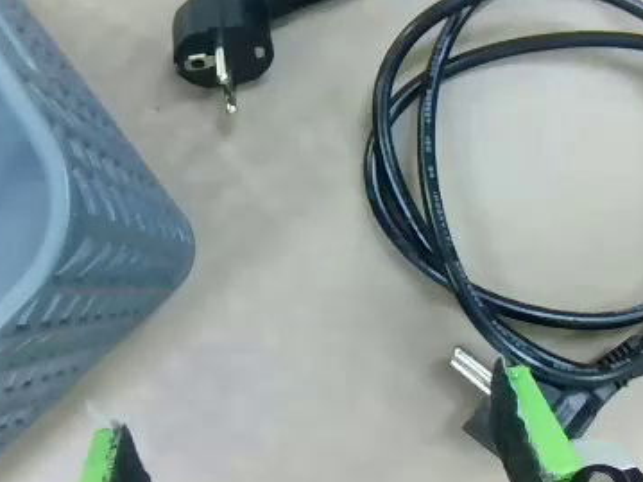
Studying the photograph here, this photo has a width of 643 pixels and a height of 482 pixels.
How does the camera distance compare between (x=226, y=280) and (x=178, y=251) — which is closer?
(x=178, y=251)

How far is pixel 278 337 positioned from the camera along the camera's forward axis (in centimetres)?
24.4

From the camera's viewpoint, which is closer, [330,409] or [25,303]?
[25,303]

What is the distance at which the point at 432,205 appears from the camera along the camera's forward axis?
0.23 meters

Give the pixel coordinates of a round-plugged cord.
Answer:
(219, 58)

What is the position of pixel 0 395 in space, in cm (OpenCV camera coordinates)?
(-9.1, 4.4, 16.5)

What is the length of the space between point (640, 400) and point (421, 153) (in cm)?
12.9

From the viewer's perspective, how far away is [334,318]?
0.24 meters

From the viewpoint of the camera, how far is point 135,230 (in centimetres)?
16.9

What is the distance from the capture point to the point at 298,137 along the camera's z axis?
248 millimetres

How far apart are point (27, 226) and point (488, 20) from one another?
0.677ft

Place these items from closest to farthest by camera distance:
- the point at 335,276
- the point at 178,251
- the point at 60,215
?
1. the point at 60,215
2. the point at 178,251
3. the point at 335,276

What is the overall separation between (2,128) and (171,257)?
0.357 ft

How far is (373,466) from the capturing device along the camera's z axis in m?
0.24

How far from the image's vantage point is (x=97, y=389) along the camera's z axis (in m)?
0.25

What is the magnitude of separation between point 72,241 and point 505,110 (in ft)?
0.57

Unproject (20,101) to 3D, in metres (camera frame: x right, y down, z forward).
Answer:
(-0.063, -0.029, 0.123)

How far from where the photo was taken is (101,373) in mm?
250
